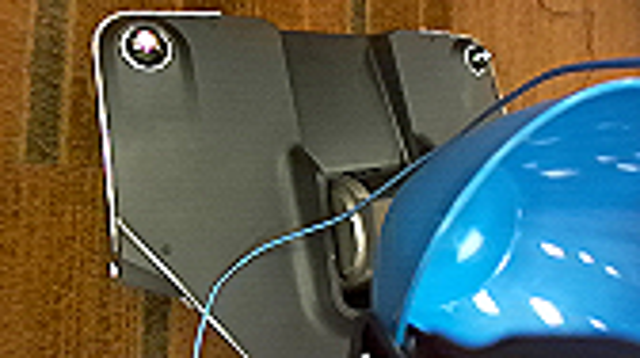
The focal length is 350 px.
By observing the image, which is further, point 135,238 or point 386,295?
point 135,238

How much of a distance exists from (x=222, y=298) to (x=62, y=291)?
403 millimetres

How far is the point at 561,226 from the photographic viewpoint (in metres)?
0.18

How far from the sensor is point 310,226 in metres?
0.39

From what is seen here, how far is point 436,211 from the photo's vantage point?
0.12 metres

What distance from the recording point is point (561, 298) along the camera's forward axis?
0.576 ft

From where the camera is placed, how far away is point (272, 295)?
38.8cm

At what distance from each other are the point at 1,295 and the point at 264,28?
1.955 feet

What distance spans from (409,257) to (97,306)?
2.203ft

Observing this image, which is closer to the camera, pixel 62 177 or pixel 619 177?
pixel 619 177

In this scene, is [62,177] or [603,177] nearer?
[603,177]

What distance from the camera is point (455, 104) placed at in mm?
593

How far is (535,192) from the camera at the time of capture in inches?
7.04

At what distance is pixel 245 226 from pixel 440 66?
0.43 metres

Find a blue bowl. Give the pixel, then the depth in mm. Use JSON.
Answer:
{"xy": [535, 218], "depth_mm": 183}

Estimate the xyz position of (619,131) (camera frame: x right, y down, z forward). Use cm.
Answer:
(12.3, -2.0, 14.2)

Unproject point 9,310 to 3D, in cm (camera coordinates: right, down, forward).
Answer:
(-50.4, 21.4, 56.0)

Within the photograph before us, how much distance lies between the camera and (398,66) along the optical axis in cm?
55.0
